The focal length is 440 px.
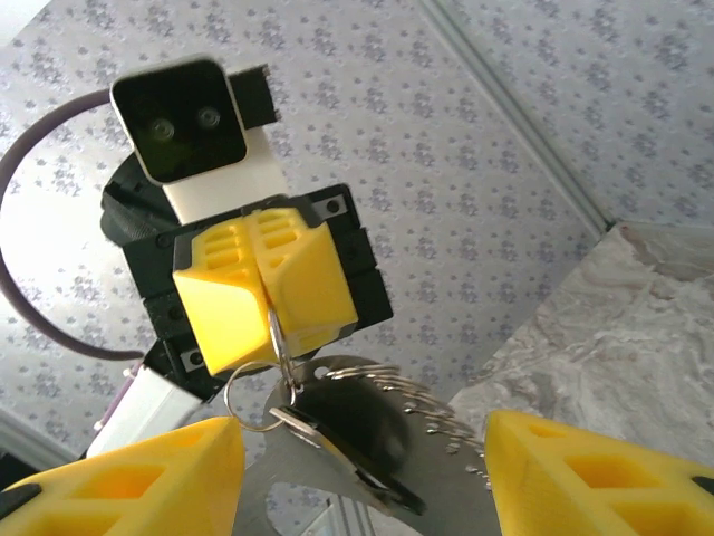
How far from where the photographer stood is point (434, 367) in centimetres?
88.8

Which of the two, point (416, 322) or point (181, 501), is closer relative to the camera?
point (181, 501)

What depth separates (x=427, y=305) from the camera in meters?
0.861

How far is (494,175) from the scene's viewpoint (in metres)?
0.841

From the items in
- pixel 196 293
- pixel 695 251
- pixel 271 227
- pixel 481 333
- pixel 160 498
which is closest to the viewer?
pixel 160 498

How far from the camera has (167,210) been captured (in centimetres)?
24.7

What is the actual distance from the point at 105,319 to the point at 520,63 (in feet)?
2.712

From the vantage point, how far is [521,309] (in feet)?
2.973

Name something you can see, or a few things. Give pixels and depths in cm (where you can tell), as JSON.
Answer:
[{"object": "small split ring", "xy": [229, 403]}, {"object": "key", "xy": [336, 441], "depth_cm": 11.6}]

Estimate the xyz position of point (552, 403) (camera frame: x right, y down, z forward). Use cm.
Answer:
(29.2, 20.3, 65.1)

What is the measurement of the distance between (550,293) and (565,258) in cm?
7.8

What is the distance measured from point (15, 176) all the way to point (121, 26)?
0.290m

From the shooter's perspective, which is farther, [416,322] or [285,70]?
[416,322]

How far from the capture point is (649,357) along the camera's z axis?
0.588m

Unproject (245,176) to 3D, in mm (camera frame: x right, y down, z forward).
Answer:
(-49, -40, 189)

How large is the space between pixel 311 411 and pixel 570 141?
0.820 m

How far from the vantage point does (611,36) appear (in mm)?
548

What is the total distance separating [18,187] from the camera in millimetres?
685
